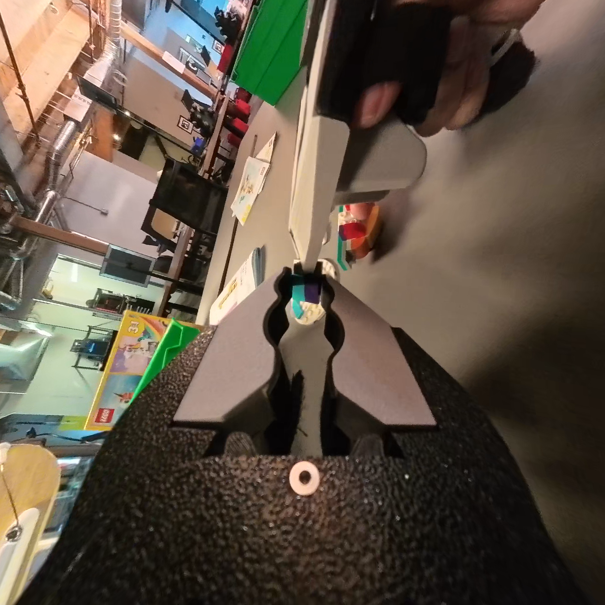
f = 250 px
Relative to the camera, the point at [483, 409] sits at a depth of 110 mm.
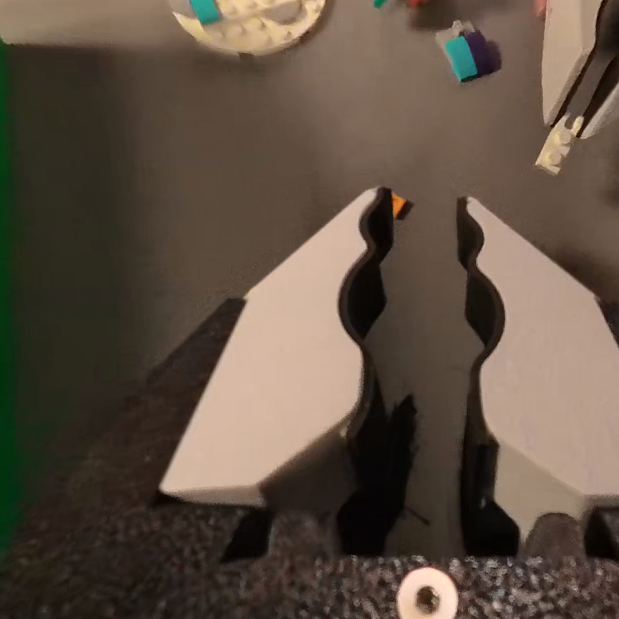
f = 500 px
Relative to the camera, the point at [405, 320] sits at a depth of 177 mm.
